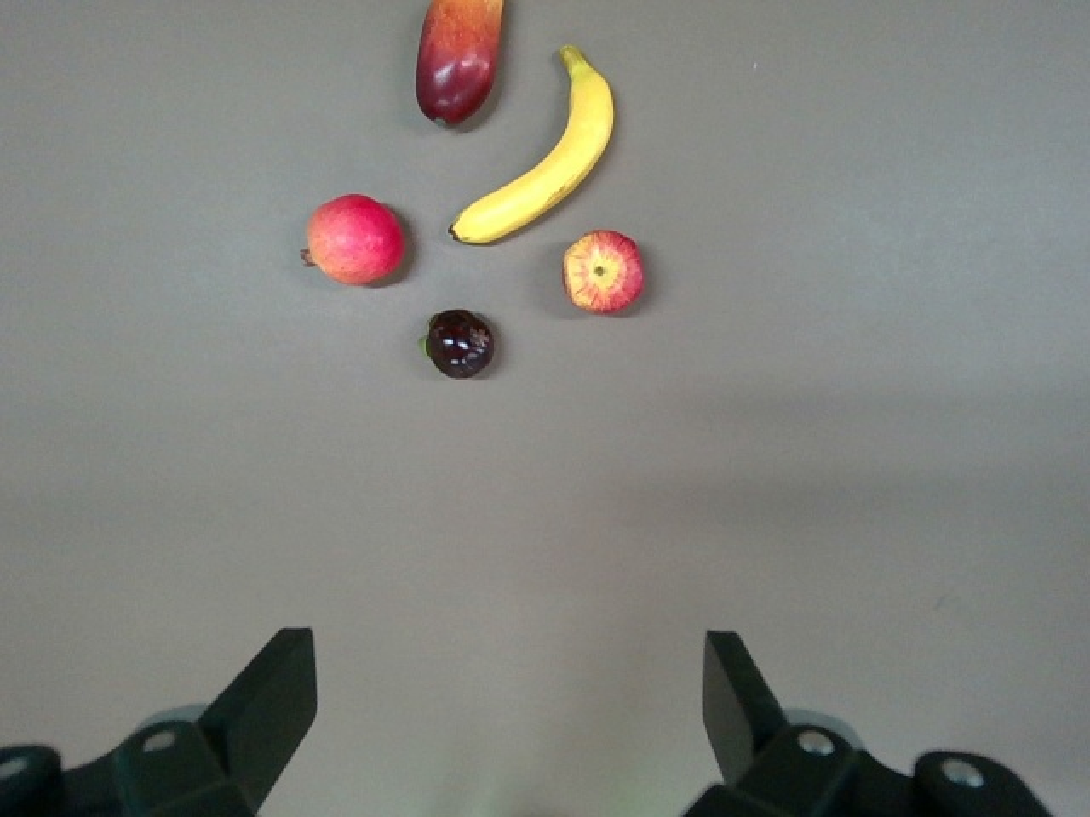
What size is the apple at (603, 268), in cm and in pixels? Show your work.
Real size ≈ 6.8 cm
Edges: (603, 230), (603, 314)
Apparent size = 314 - 230 = 84 px
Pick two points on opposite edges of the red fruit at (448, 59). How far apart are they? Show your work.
Real size ≈ 6.5 cm
Edges: (417, 56), (497, 64)
Apparent size = sqrt((497 - 417)^2 + (64 - 56)^2) = 80 px
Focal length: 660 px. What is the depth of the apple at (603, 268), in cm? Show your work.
Depth = focal length * real size / apparent size = 660 * 6.8 / 84 = 53.4 cm
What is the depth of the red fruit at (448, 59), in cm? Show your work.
Depth = focal length * real size / apparent size = 660 * 6.5 / 80 = 53.6 cm
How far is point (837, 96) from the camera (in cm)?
56.9
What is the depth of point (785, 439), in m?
0.615
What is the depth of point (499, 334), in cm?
61.3
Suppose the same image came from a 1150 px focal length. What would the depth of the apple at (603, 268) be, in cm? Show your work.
Depth = focal length * real size / apparent size = 1150 * 6.8 / 84 = 93.1 cm
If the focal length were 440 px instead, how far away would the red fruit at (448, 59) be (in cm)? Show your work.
Depth = focal length * real size / apparent size = 440 * 6.5 / 80 = 35.8 cm
